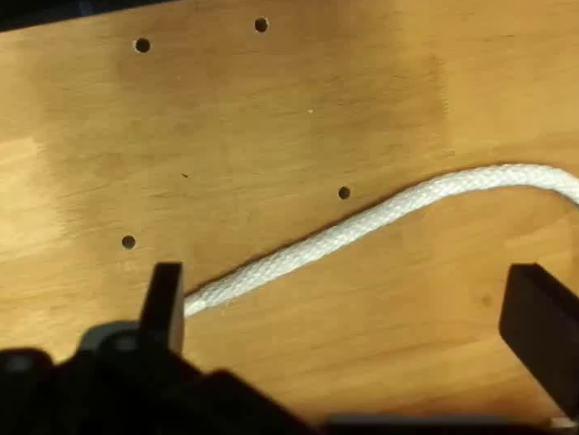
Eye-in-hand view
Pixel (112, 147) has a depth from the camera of 39.6 centimetres.
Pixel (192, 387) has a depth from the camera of 9.3 centimetres.
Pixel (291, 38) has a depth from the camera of 41.4 centimetres.
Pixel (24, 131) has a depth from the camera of 37.9 centimetres.
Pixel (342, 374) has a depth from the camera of 47.2 centimetres.
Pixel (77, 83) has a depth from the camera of 38.3 centimetres.
